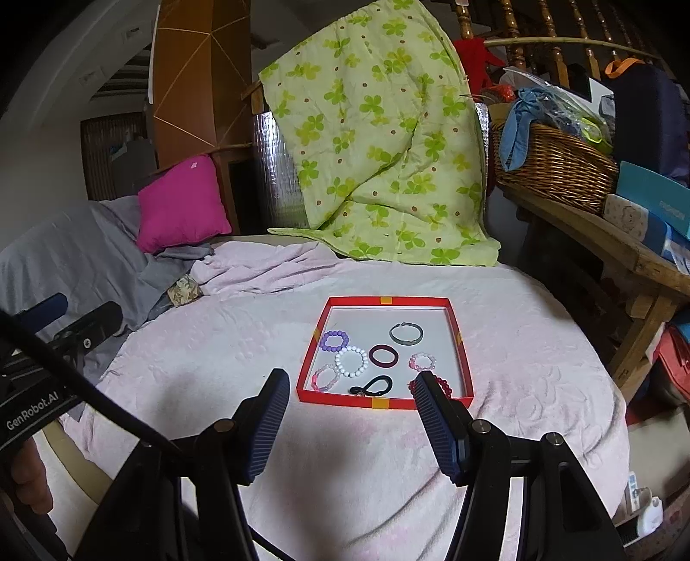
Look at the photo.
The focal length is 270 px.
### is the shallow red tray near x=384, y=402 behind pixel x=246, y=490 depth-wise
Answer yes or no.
Yes

